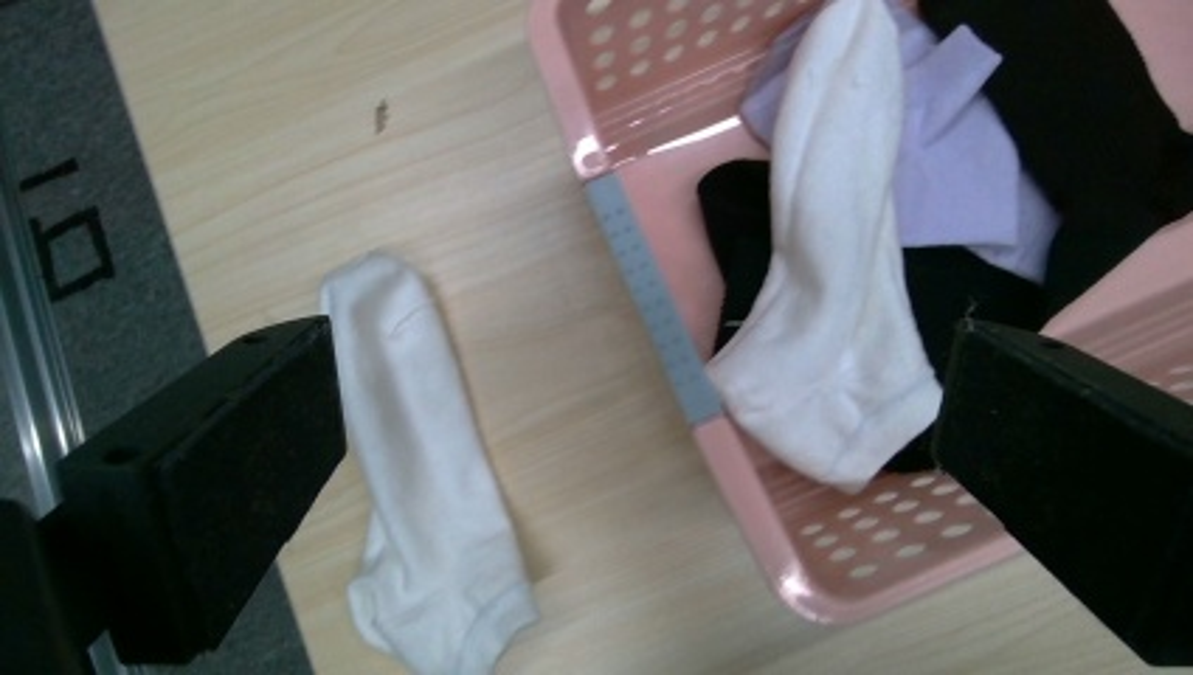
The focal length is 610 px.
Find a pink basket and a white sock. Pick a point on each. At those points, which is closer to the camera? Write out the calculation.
Pink basket: pixel (642, 63), depth ≈ 24.7 cm
White sock: pixel (823, 372), depth ≈ 21.8 cm
Compare the depths: 21.8 < 24.7
Closer to the camera: white sock
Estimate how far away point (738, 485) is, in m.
0.173
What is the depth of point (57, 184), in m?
0.985
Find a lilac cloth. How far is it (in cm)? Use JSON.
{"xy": [972, 203], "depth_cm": 24.3}
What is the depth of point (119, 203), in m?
0.974
